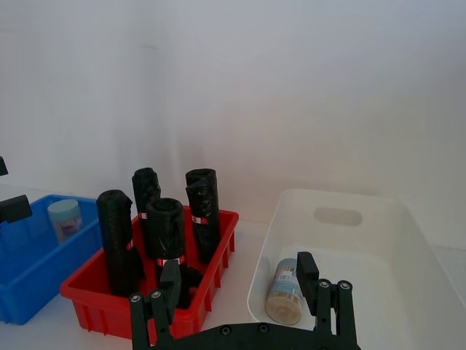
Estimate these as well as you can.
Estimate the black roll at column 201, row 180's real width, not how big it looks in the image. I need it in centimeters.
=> 4.3 cm
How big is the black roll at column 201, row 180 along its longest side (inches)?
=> 6.2 in
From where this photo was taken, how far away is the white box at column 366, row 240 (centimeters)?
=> 48.5 cm
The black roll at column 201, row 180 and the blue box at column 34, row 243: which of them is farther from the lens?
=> the blue box
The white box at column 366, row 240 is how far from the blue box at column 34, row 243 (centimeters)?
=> 61.0 cm
